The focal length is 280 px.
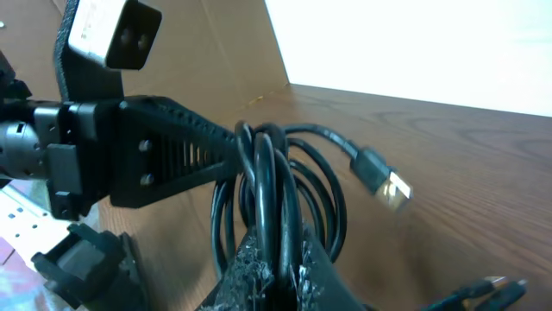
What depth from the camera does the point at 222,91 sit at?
1024 mm

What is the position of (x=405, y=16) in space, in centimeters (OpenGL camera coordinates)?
(30.0, 31.1, -63.0)

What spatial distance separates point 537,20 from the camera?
46.1 centimetres

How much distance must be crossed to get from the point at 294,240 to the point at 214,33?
998 millimetres

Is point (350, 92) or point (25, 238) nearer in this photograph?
point (25, 238)

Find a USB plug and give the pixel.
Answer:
[386,185]

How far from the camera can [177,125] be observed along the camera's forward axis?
0.539ft

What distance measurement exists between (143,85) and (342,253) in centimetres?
78.6

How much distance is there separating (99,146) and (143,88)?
0.825m

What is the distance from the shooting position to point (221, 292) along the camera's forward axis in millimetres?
57

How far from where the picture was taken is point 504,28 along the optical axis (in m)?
0.499

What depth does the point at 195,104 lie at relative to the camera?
3.238 feet

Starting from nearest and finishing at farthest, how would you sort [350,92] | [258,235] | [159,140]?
[258,235] → [159,140] → [350,92]

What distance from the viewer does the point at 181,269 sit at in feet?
1.621

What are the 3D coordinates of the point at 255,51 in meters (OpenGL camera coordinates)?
(-0.067, 0.383, -1.045)

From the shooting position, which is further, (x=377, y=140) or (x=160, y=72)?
(x=160, y=72)

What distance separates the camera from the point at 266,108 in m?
1.000

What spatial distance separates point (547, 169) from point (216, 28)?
0.926 metres
